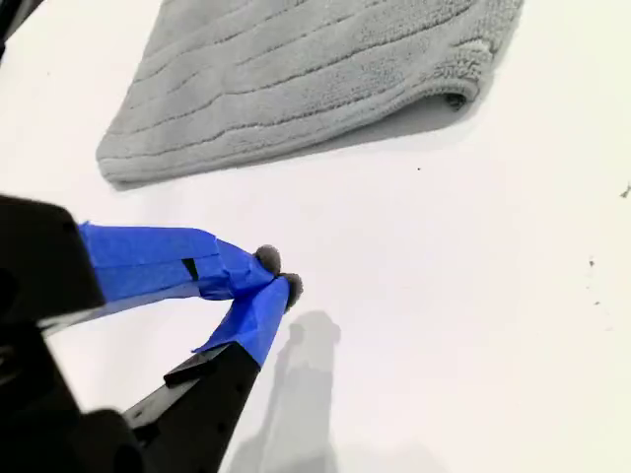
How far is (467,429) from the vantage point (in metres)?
0.121

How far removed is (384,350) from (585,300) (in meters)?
0.058

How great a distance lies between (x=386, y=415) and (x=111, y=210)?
215 millimetres

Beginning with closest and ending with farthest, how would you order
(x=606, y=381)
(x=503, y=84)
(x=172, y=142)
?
(x=606, y=381) < (x=503, y=84) < (x=172, y=142)

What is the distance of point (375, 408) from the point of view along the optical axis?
0.447ft

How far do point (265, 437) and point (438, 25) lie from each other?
159 mm

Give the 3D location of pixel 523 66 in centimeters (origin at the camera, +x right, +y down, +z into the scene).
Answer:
(6.6, -5.5, 14.6)

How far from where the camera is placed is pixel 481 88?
151 mm

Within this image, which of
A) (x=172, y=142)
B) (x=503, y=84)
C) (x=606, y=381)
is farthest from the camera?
(x=172, y=142)

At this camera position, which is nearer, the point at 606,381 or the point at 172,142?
the point at 606,381

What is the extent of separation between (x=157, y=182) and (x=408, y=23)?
160mm

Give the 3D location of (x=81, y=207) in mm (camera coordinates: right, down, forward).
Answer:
(-160, -19, 301)

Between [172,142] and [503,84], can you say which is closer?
[503,84]

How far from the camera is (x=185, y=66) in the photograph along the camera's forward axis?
0.267 metres

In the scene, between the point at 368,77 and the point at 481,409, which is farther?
the point at 368,77

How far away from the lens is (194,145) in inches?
9.39

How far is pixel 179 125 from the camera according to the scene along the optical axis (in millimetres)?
251

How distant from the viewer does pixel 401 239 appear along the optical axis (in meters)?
0.150

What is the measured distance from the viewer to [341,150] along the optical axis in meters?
0.180

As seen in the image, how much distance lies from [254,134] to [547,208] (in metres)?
0.135

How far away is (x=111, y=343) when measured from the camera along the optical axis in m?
0.220

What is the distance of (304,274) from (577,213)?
9.2 cm

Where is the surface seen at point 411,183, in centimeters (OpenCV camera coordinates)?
(3.2, -1.8, 15.5)
